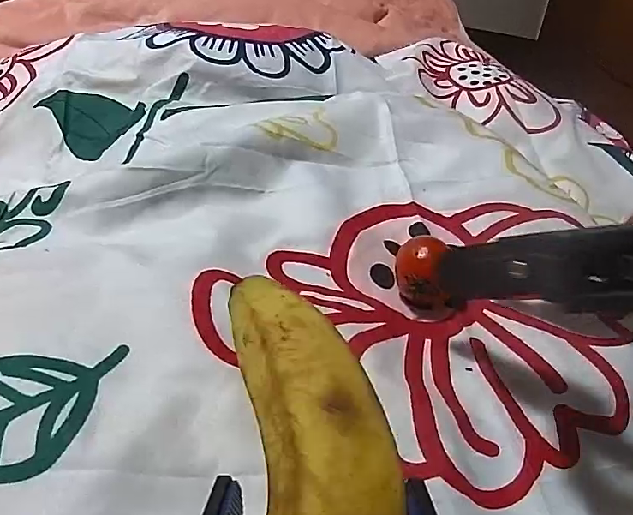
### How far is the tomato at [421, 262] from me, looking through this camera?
Around 0.208 metres.

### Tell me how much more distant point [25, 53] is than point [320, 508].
Just about 0.389 metres.

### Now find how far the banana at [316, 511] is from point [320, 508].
0.001 metres

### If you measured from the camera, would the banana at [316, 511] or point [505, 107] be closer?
Going with the banana at [316, 511].

